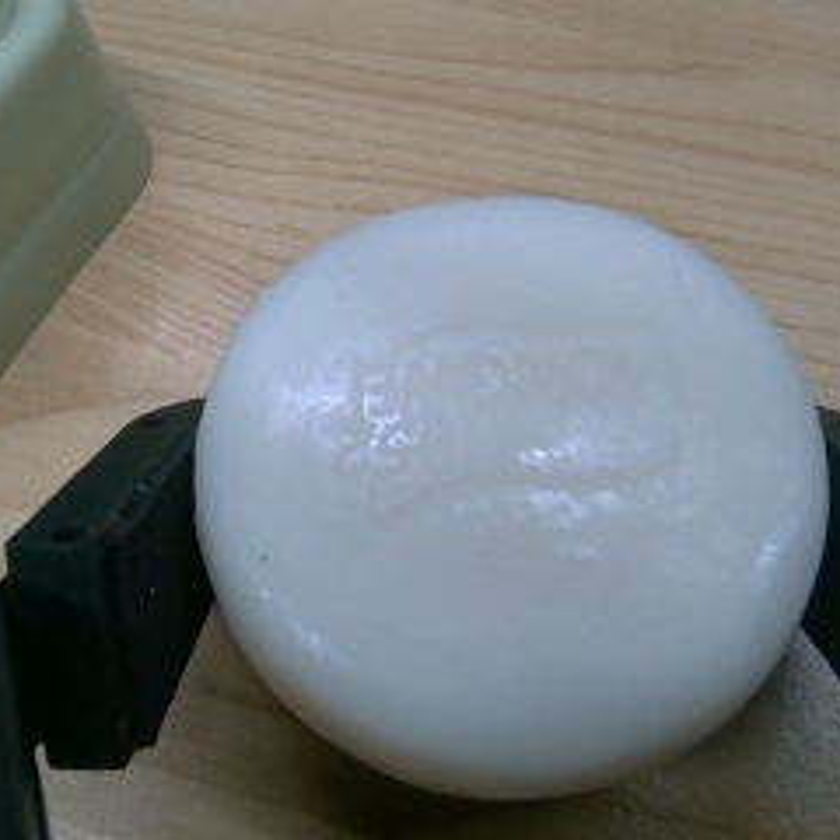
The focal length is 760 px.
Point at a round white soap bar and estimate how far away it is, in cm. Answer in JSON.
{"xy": [512, 484], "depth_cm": 6.7}
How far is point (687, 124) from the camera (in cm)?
14.3
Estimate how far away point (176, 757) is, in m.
0.095
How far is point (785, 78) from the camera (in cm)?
14.8
